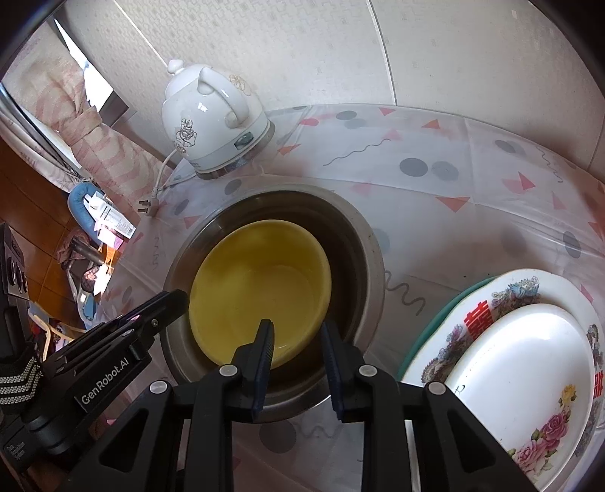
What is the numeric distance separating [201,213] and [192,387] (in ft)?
0.886

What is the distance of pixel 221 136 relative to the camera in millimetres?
270

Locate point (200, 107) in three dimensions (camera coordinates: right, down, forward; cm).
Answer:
(-12.5, -20.1, 22.9)

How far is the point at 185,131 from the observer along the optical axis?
249 millimetres

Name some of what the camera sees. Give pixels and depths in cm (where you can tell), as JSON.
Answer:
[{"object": "larger steel bowl", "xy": [362, 242], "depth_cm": 13.4}, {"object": "plain white plate", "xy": [529, 363]}, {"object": "yellow bowl", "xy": [261, 291], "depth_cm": 18.5}, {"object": "flowered plate", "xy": [503, 295]}]

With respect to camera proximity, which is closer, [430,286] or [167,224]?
[430,286]

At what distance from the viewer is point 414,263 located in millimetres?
166

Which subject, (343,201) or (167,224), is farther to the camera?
(167,224)

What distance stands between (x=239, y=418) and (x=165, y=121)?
1.170 ft

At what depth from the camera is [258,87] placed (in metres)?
0.319

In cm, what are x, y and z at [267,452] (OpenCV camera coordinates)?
(-2.4, 14.7, 13.8)

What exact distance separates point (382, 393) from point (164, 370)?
0.761 ft

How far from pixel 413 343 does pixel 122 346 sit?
17.4 cm

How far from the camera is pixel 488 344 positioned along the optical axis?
0.311 ft

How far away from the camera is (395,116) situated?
25.4 centimetres

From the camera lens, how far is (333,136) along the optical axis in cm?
27.1

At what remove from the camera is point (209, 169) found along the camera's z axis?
1.042ft

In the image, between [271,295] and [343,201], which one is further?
[271,295]
